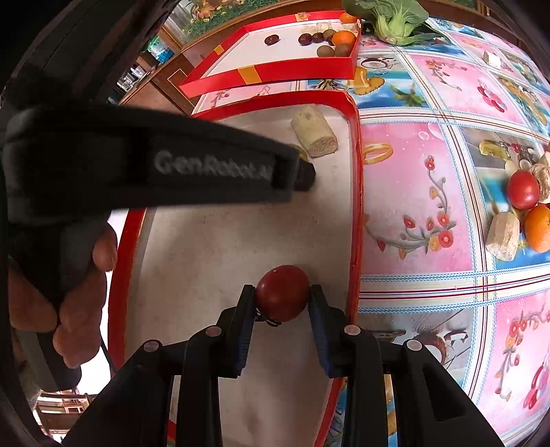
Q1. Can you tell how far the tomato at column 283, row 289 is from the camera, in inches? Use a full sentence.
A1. Relative to the camera, the tomato at column 283, row 289 sits at a depth of 4.2 in.

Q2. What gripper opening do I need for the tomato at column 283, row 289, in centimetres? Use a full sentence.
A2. For the tomato at column 283, row 289, the width is 3.2 cm.

